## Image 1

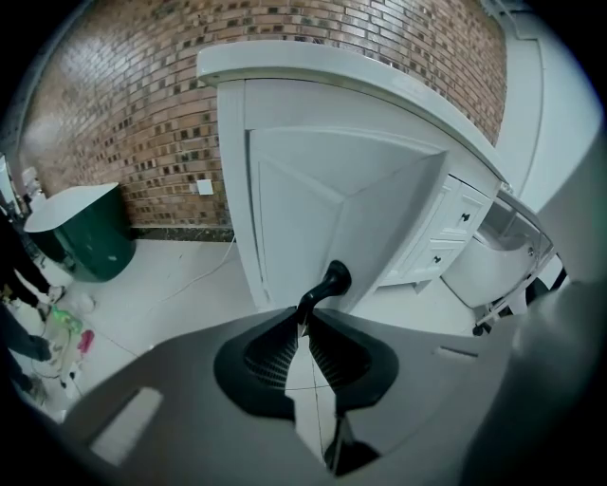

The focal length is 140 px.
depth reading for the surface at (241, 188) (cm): 28
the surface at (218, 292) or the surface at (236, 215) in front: surface at (236, 215)
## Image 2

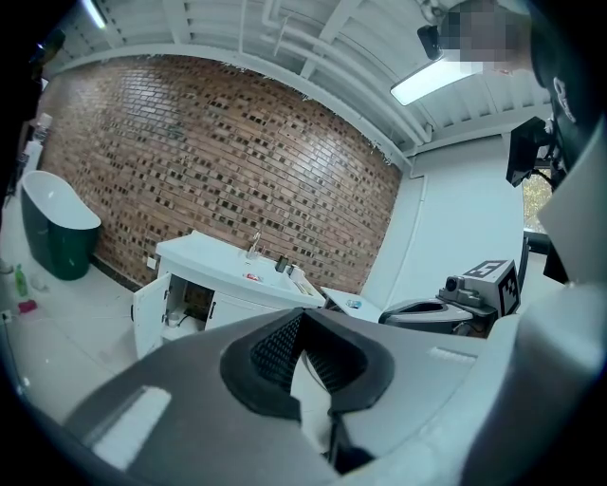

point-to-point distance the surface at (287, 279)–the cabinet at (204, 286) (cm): 57
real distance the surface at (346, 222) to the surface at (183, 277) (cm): 142
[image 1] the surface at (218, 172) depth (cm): 65
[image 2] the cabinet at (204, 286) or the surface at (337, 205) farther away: surface at (337, 205)
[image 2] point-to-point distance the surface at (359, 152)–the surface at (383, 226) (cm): 93
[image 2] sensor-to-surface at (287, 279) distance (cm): 108
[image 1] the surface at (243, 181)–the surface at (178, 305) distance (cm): 72
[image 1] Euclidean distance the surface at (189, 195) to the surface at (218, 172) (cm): 25
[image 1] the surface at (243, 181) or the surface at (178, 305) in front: surface at (243, 181)
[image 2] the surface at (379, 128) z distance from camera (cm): 153
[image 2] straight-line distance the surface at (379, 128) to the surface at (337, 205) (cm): 139
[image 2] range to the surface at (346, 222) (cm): 145
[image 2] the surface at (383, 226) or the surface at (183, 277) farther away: surface at (383, 226)
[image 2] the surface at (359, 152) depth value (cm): 138
